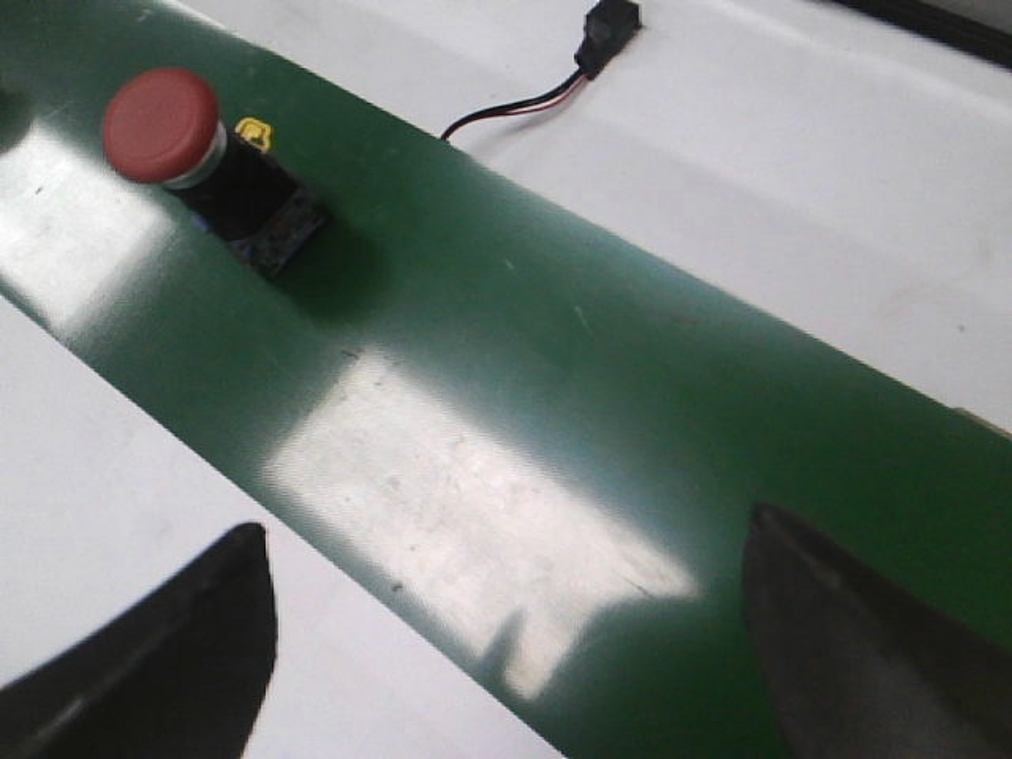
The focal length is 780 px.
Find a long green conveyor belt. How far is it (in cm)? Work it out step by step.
Pixel: (522, 426)
Opposite edges: (369, 589), (566, 214)
Size in the image = √((566 − 369)² + (589 − 214)²) = 424 px
Real size ≈ 14.4 cm
Distance = focal length × real size / size in the image = 780 × 14.4 / 424 = 26.5 cm
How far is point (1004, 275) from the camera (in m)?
0.310
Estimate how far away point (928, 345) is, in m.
0.307
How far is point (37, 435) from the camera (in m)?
0.375
